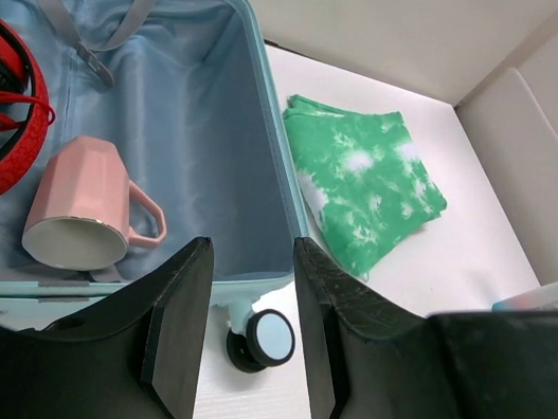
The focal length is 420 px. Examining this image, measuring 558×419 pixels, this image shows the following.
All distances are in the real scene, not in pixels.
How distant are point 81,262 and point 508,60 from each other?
0.974 m

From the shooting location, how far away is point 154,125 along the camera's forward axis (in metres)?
0.501

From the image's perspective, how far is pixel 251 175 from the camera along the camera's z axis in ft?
1.543

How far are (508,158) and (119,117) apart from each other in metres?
0.828

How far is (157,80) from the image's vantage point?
1.757 ft

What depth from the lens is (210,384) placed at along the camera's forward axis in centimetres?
40.7

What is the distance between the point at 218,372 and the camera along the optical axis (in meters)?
0.416

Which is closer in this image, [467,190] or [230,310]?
[230,310]

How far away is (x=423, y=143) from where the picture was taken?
2.779ft

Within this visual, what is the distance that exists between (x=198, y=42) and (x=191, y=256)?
535 millimetres

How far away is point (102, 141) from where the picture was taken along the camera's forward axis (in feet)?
1.306

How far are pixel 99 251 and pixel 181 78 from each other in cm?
29.6

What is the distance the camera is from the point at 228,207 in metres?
0.480

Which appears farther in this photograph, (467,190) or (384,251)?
(467,190)

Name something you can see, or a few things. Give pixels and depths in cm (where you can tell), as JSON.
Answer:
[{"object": "open pale aqua hard-shell suitcase", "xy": [270, 117], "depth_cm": 46.6}, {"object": "folded green-and-white tie-dye cloth", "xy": [365, 182]}]

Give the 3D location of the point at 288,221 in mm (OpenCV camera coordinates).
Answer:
(9, 12, 415)

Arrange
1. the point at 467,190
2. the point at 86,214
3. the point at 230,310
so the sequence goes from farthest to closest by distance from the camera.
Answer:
the point at 467,190, the point at 230,310, the point at 86,214

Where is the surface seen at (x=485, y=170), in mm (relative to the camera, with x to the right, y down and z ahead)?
(477, -90, 963)
